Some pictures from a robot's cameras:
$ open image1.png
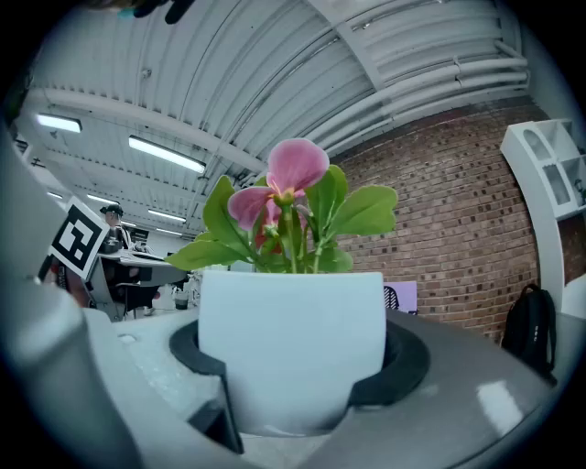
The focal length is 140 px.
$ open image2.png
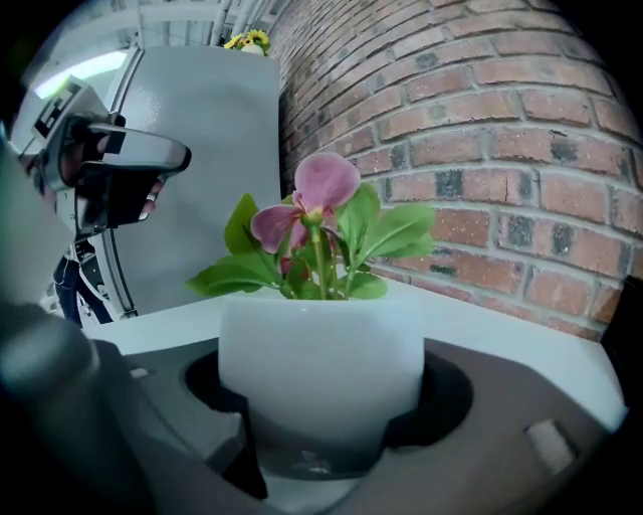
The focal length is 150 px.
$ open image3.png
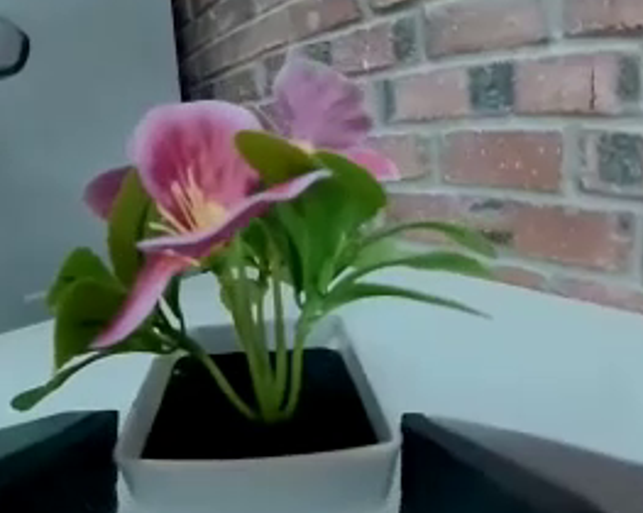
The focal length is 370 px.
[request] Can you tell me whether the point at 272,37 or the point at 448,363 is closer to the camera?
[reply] The point at 448,363.
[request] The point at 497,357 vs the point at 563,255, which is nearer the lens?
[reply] The point at 497,357.
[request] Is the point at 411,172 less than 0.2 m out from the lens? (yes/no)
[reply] No.
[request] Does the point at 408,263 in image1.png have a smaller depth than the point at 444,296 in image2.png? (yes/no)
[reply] No.
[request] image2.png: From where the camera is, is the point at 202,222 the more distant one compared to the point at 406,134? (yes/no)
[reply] Yes.
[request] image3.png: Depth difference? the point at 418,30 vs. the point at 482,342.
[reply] 0.06 m.
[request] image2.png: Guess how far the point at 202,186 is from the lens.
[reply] 0.32 m.
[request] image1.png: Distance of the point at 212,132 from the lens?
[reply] 1.56 m.
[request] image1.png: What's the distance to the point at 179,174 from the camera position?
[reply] 2.30 m.
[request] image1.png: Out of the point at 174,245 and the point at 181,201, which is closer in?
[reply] The point at 181,201.
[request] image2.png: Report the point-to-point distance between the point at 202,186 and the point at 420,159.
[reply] 0.48 m.
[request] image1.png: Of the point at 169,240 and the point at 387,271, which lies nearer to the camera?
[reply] The point at 387,271.
